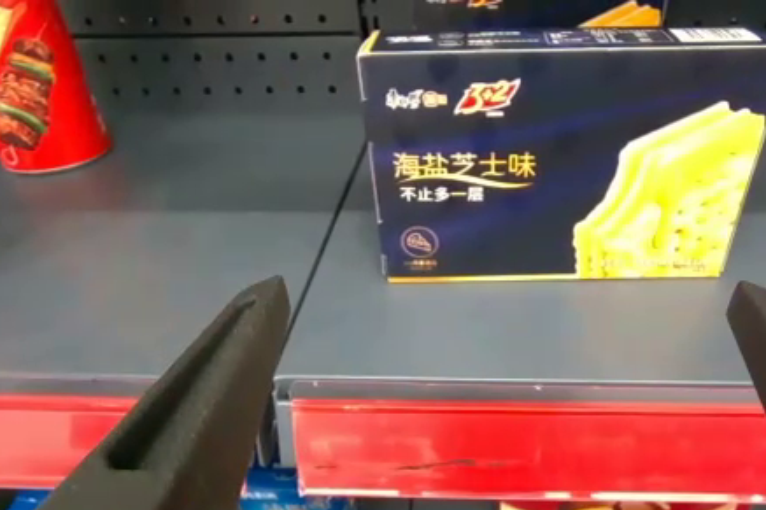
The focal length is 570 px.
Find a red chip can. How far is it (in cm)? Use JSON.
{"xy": [2, 42], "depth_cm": 32.7}
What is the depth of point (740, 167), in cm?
24.7
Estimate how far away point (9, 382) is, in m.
0.233
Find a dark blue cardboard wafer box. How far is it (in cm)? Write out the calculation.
Pixel: (567, 141)
Opposite edges: (370, 157), (759, 150)
Size in the image = sqrt((759 - 370)^2 + (157 - 150)^2) = 389 px
Actual size: about 16.7 cm
Depth = focal length * actual size / size in the image = 570 * 16.7 / 389 = 24.5 cm
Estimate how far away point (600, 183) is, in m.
0.255
